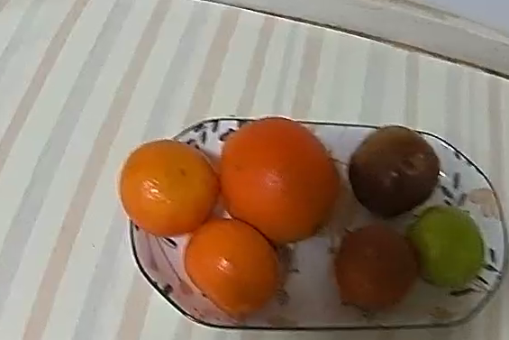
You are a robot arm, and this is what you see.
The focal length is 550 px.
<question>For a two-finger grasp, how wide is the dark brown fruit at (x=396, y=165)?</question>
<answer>6.4cm</answer>
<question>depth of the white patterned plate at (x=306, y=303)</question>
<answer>37.3cm</answer>
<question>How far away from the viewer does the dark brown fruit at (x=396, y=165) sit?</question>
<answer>36.8cm</answer>
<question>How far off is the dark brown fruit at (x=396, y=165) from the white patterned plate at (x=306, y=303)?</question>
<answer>11.3cm</answer>
